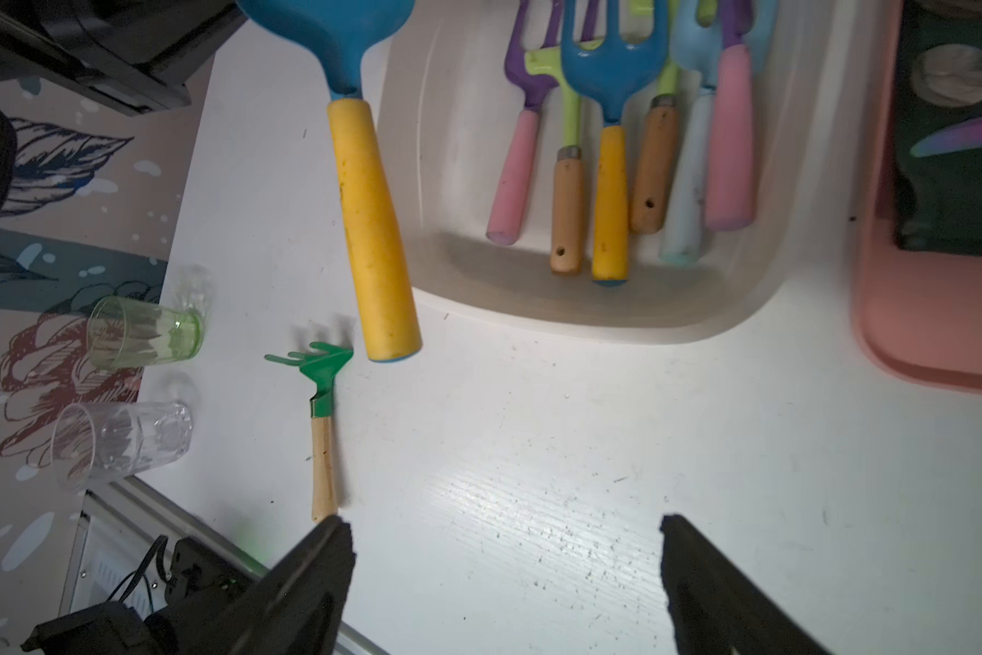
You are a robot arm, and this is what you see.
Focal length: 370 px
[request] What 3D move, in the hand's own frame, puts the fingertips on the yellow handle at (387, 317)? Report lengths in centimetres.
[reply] Go 4.4 centimeters to the left, 2.7 centimeters up and 6.5 centimeters forward.
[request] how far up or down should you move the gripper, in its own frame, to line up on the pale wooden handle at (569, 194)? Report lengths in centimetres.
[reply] It's 4.6 centimeters up in the gripper's frame.
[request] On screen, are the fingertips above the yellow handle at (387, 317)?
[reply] No.
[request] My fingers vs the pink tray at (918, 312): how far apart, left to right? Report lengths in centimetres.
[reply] Probably 24.7 centimeters to the right.
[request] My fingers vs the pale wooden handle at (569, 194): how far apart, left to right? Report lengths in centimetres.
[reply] Probably 5.0 centimeters to the right.
